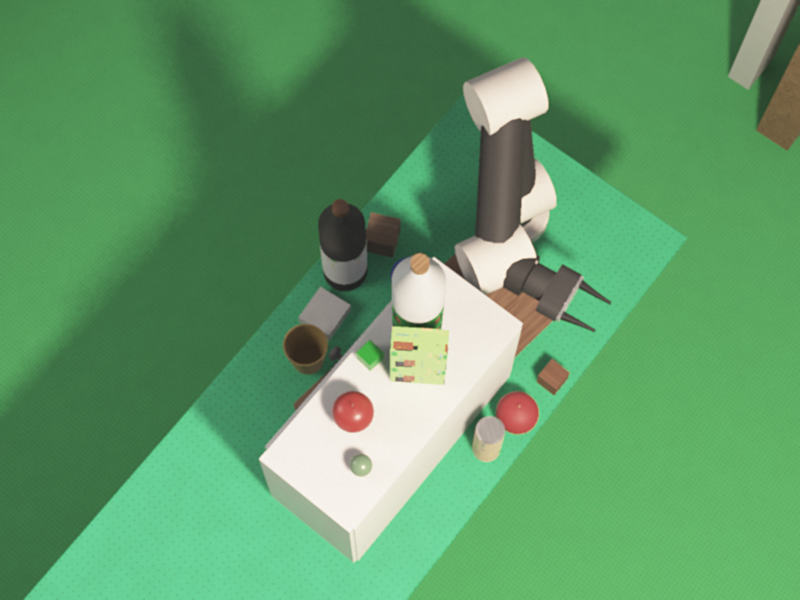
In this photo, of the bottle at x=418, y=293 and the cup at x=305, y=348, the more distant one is the cup.
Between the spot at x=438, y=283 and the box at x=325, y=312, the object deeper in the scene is the box at x=325, y=312.
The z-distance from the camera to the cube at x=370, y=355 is 8.3 ft.
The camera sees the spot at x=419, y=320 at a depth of 7.9 ft.
